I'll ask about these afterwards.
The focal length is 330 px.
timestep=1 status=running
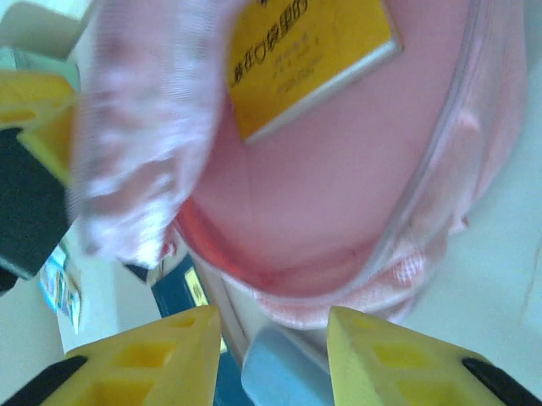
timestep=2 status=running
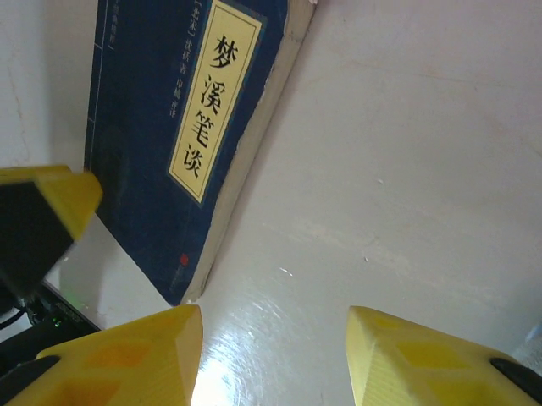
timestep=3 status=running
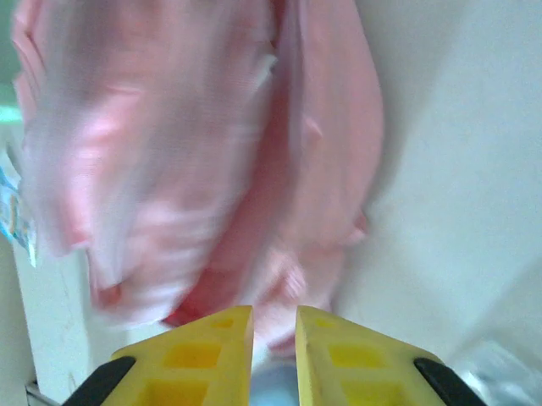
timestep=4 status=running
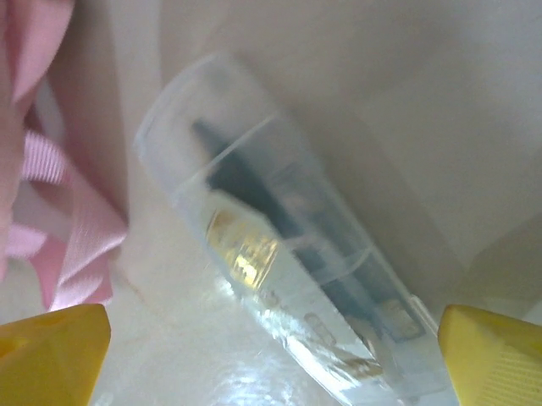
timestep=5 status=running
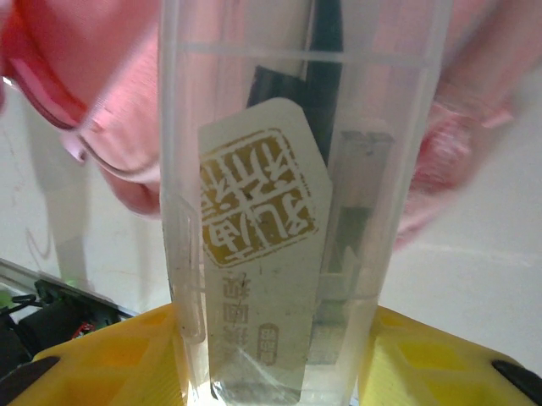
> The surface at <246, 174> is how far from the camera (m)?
0.07
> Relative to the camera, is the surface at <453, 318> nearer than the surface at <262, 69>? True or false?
False
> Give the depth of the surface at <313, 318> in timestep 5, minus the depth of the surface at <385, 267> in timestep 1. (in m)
-0.11
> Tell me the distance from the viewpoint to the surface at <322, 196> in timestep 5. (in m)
0.07
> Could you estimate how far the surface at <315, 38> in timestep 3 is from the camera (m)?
0.15
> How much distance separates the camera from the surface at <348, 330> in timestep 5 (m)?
0.08
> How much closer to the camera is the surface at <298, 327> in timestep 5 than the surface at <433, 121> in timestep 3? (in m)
0.10
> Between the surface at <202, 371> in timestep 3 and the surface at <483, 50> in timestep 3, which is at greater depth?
surface at <483, 50> in timestep 3
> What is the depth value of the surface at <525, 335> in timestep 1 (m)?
0.20
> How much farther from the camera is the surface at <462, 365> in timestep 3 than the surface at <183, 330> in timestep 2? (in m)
0.10
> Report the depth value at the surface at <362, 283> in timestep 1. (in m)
0.20
